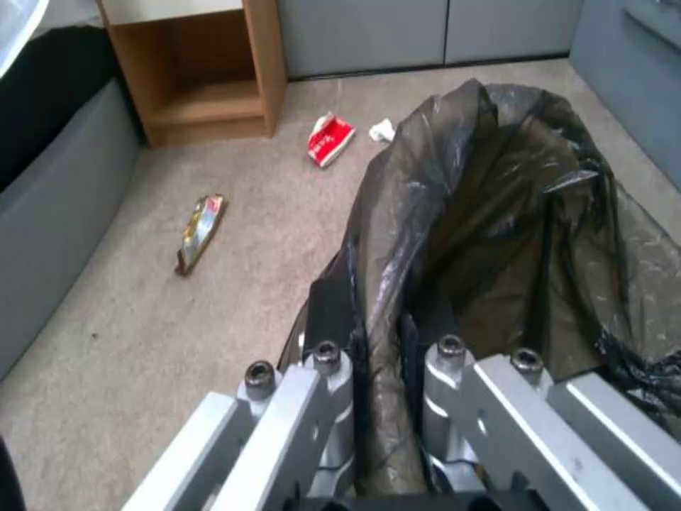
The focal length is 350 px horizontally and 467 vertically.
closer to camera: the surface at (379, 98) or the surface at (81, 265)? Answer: the surface at (81, 265)
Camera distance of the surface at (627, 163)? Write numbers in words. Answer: eighty-three centimetres
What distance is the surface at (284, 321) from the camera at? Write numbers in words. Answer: sixty-six centimetres
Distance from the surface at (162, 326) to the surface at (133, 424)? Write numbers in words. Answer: sixteen centimetres
